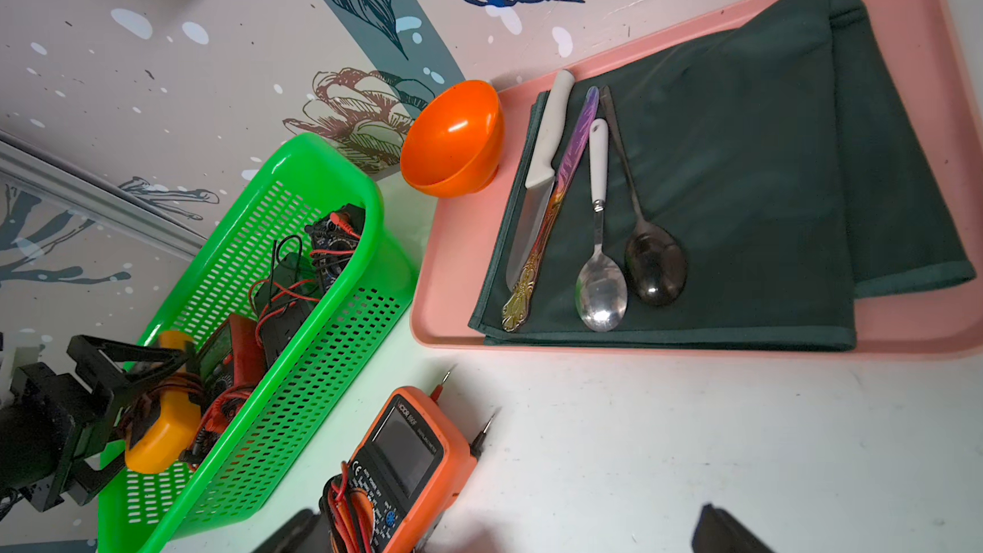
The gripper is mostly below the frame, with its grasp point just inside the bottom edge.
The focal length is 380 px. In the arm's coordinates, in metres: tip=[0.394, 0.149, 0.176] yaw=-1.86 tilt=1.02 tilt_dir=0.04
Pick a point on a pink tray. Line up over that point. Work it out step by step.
Pink tray: pixel (955, 320)
Spot straight below the gripper: (640, 523)
Gap right in the image ~ 0.165 m
Gap up in the image ~ 0.084 m
Image right, in the arm's axes = (cos(yaw), sin(yaw)) = (cos(-1.86), sin(-1.86)) = (-0.285, -0.958)
Image up, in the arm's axes = (-sin(yaw), cos(yaw)) = (0.958, -0.285)
Move = gap right * image right + gap up * image up = 0.165 * (-0.285, -0.958) + 0.084 * (0.958, -0.285) = (0.033, -0.182) m
New position = tip + move = (0.394, 0.149) + (0.033, -0.182) = (0.427, -0.033) m
Length of the move = sqrt(0.033**2 + (-0.182)**2) = 0.185 m
Already lined up (within 0.02 m)? 0.185 >= 0.02, so no
